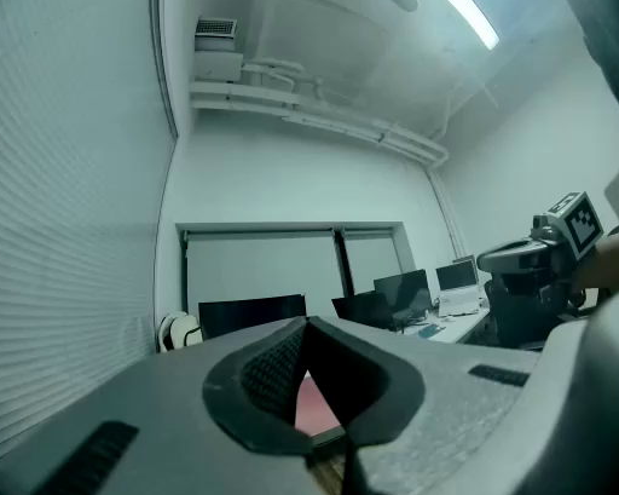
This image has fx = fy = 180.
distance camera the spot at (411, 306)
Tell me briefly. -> The estimated depth of the spot at (411, 306) from the camera is 145.3 centimetres.
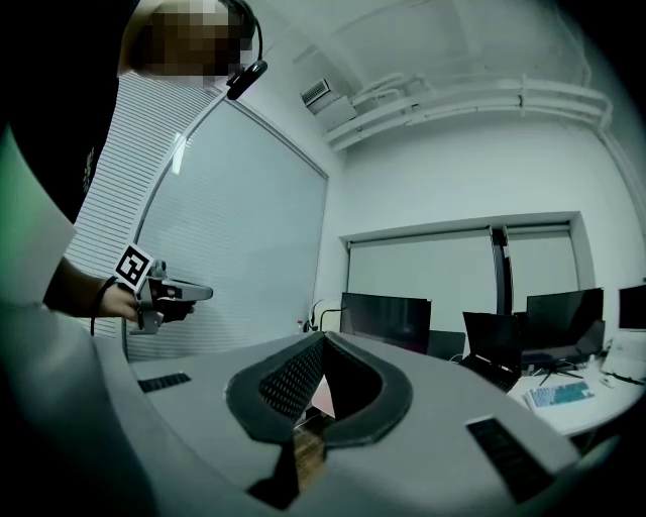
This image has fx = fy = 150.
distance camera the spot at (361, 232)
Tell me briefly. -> The estimated depth of the spot at (361, 232) from the camera is 140.2 centimetres.
